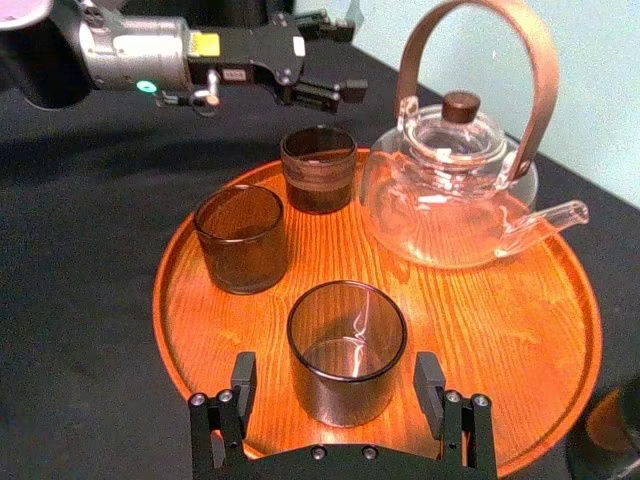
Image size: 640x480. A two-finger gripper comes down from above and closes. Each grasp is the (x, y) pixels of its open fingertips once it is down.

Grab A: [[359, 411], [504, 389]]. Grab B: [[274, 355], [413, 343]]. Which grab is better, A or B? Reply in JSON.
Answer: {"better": "B", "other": "finger_hits_object"}

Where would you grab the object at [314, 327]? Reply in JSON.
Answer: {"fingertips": [[272, 349], [419, 357]]}

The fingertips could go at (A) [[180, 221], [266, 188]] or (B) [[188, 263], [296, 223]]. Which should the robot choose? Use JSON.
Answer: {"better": "B", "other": "misses"}

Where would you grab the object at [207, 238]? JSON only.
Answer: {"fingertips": [[187, 252], [299, 229]]}

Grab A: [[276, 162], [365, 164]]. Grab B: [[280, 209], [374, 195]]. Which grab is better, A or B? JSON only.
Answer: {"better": "A", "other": "slips"}

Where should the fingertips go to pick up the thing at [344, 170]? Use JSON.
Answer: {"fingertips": [[272, 173], [366, 170]]}

